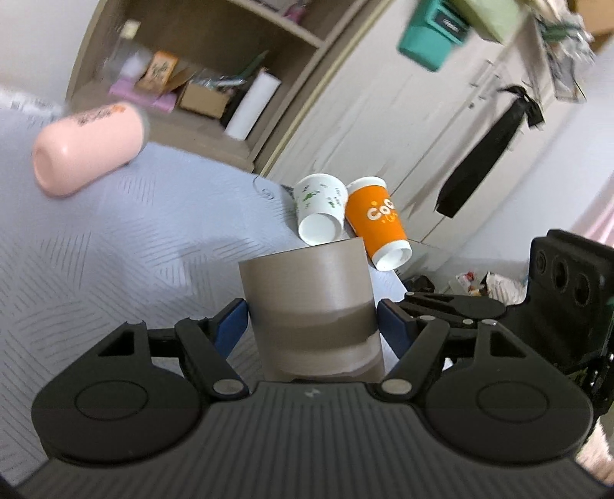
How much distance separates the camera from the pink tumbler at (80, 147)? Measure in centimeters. It's about 15.4 cm away.
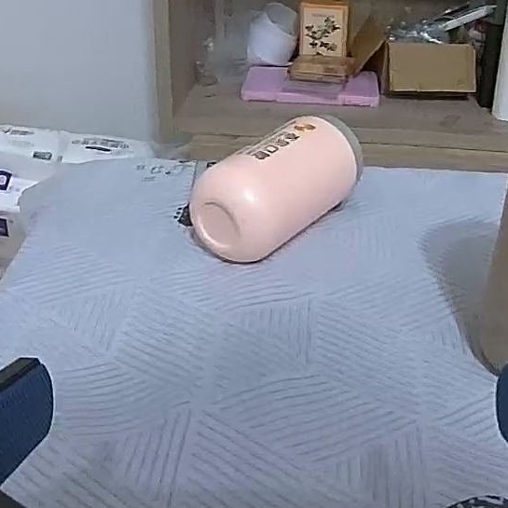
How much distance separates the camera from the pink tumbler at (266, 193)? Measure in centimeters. It's about 39.0 cm away.
